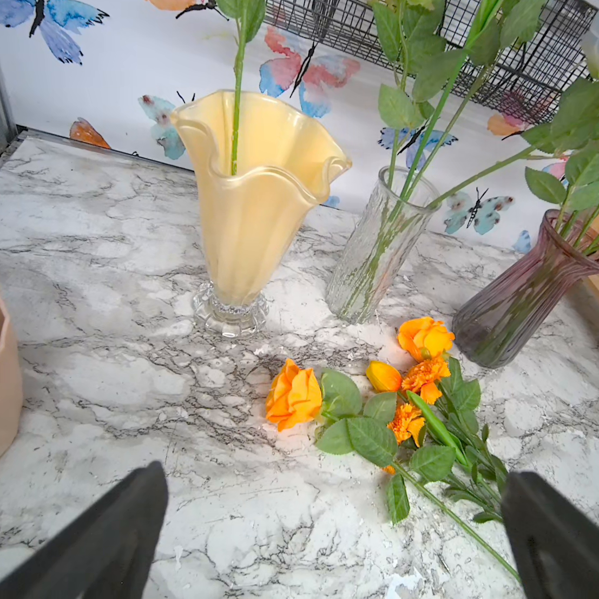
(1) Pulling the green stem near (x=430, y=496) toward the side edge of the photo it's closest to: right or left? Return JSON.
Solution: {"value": "right"}
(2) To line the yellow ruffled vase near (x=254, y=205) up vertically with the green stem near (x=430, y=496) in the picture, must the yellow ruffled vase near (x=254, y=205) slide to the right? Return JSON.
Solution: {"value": "yes"}
